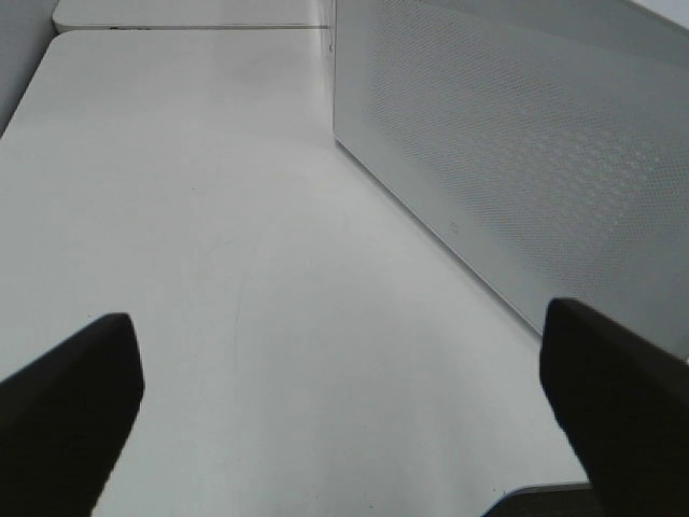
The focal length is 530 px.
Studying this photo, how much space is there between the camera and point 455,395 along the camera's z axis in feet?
1.246

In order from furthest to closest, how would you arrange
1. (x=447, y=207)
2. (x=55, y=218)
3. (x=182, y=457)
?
(x=55, y=218) > (x=447, y=207) > (x=182, y=457)

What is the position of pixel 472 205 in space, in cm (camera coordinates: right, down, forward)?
(9.8, -2.3, 40.3)

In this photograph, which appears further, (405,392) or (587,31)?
(405,392)

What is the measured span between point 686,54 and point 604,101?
0.046 m

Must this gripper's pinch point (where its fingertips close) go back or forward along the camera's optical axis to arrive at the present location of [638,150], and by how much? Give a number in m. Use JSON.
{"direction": "forward", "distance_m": 0.148}

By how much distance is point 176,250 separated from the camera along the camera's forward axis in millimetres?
459

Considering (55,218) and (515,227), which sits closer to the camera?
(515,227)

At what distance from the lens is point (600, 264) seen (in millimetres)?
321

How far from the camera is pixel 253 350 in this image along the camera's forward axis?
39.9cm

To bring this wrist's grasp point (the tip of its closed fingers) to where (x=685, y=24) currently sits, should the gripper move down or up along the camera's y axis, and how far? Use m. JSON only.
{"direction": "up", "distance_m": 0.120}

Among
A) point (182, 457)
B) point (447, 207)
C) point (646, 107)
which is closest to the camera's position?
point (646, 107)

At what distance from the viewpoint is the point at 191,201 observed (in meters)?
0.496

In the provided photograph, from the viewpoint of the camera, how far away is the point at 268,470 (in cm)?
34.5

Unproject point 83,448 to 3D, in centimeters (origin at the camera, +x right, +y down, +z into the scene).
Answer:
(-4.7, 3.8, 9.6)

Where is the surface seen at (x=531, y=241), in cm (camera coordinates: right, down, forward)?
(12.9, 0.5, 36.5)

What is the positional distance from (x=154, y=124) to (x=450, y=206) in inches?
13.11

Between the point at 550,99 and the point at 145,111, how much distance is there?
43.9 cm

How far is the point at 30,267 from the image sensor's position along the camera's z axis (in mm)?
445

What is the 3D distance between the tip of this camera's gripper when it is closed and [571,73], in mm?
233

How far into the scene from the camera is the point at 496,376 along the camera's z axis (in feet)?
1.279

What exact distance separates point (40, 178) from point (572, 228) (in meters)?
0.470

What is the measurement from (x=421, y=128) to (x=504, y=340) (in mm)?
175

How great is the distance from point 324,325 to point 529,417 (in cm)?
16.0

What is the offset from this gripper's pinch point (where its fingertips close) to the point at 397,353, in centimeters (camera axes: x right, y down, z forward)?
(4.2, 5.8, 27.9)

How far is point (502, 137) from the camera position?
13.56 inches

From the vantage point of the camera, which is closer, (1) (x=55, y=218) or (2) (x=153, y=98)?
(1) (x=55, y=218)
